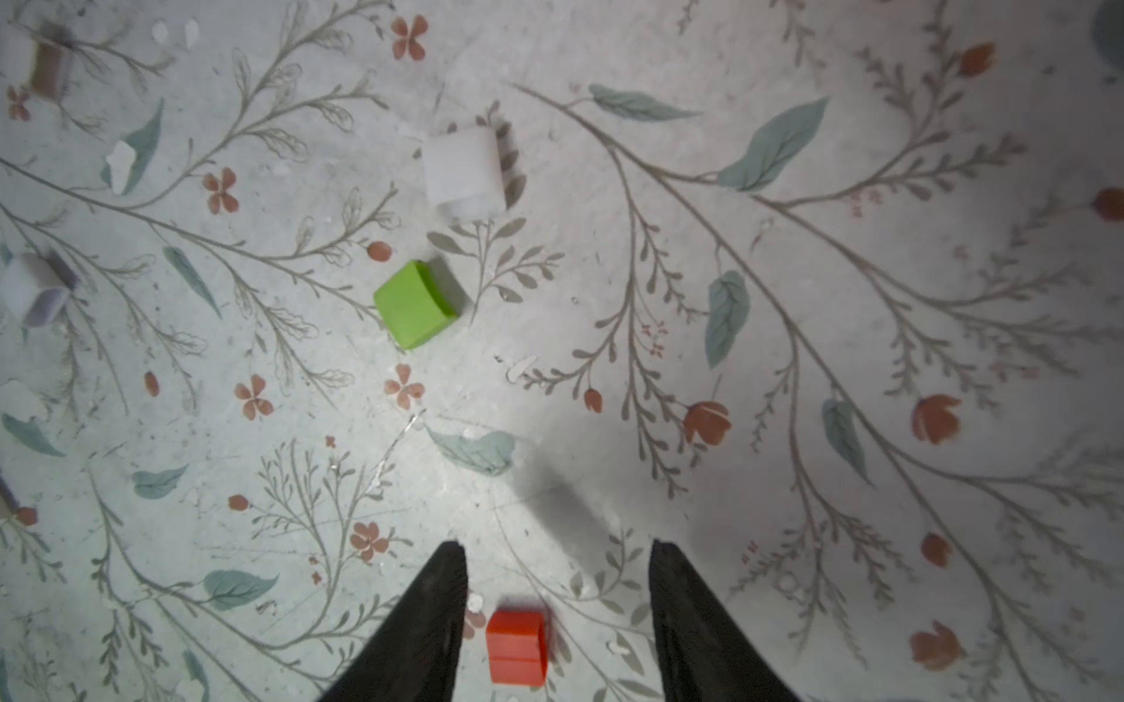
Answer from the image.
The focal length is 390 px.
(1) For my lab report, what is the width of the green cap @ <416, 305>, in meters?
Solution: 0.018 m
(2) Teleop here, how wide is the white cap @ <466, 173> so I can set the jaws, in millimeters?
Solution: 21 mm
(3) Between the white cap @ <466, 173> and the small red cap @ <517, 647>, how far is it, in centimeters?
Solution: 12.7 cm
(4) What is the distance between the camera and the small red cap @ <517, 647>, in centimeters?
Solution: 11.5 cm
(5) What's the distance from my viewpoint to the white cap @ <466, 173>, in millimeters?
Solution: 105 mm
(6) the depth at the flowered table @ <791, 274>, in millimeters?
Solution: 99 mm
